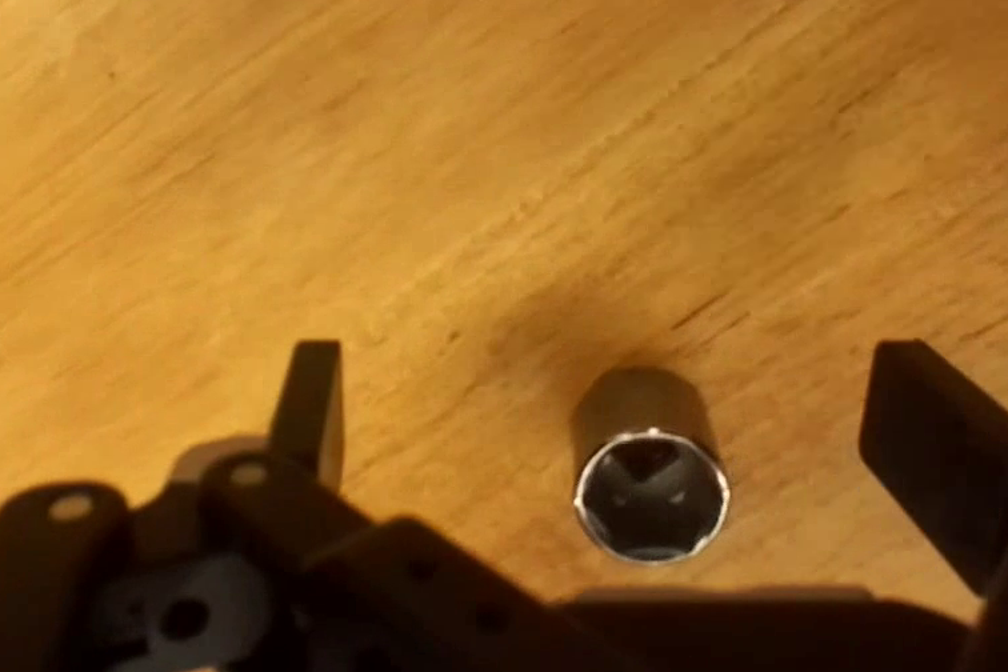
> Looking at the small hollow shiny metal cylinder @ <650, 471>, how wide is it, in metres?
about 0.026 metres
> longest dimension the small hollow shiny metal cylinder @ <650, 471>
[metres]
about 0.037 metres
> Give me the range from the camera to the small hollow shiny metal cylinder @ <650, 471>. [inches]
about 7.3 inches
